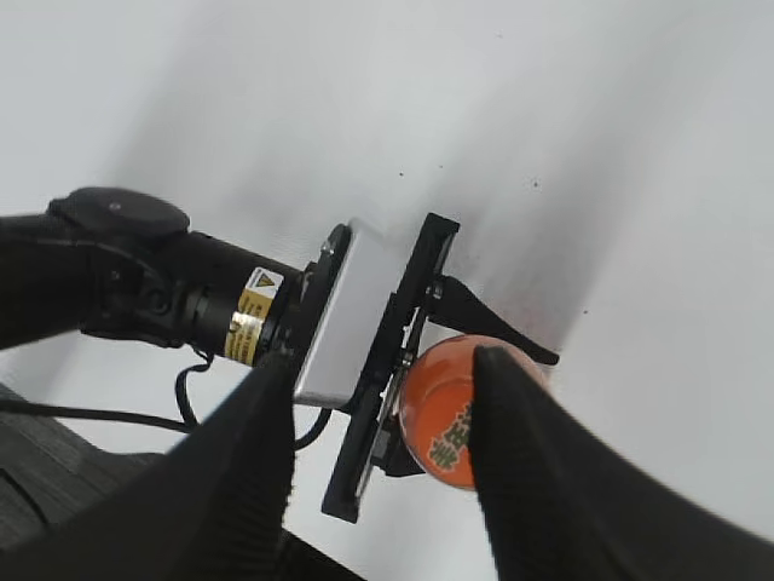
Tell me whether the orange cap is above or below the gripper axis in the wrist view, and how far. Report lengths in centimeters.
Jog 3.8 cm down.
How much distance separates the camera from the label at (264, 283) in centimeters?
The camera is 28.5 cm from the label at (264, 283).
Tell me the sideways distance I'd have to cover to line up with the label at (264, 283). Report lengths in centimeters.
Looks like 5.5 cm to the left.
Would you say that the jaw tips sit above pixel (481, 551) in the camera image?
Yes.
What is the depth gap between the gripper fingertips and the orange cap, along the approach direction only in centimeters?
5.0 cm forward.
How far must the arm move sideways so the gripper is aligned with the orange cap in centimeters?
From here, 1.7 cm to the right.
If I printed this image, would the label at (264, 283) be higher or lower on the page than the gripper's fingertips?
The label at (264, 283) is higher in the image.
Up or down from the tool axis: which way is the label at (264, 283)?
To aim directly at the label at (264, 283), the end effector must shift, in its own frame, down.
